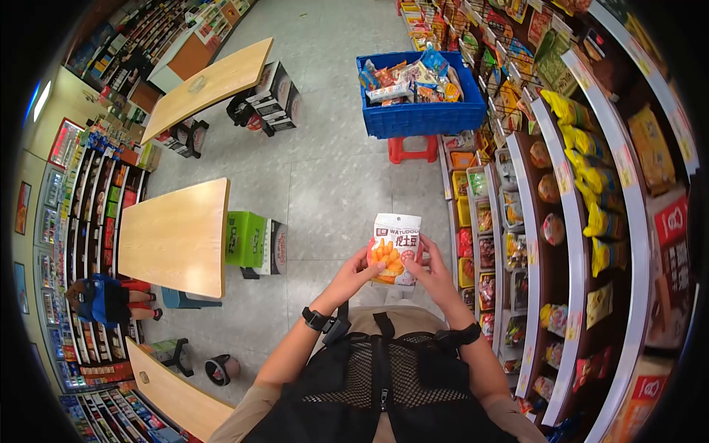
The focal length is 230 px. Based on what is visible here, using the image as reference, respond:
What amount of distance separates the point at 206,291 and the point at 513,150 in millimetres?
1441

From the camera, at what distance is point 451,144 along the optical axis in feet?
4.428

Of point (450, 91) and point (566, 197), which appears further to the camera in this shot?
point (450, 91)

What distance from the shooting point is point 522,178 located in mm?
570

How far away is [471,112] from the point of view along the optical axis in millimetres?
909

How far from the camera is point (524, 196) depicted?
0.568m

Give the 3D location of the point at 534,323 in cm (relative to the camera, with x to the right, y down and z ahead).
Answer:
(52.7, 29.1, 48.3)

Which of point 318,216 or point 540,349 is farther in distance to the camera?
point 318,216

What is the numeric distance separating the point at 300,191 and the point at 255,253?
2.103 feet

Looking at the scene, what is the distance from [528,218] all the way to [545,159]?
20.3 centimetres

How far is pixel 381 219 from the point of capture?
459 mm

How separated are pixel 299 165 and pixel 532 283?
1.747m

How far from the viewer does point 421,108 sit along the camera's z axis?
898 millimetres

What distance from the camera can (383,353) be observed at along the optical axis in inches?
13.22

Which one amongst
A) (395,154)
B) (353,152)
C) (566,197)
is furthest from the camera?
(353,152)

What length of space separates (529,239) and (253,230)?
4.616 feet

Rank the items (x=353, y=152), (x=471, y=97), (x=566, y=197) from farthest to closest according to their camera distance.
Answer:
(x=353, y=152) → (x=471, y=97) → (x=566, y=197)

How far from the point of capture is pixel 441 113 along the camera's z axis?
3.055 ft

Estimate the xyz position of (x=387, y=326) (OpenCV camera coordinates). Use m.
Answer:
(0.062, 0.218, 0.459)

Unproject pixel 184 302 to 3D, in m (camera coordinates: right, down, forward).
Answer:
(-1.405, 0.612, 1.366)

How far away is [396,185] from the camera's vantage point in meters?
1.638

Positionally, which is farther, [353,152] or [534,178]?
[353,152]

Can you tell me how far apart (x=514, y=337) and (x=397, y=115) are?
105.2 centimetres
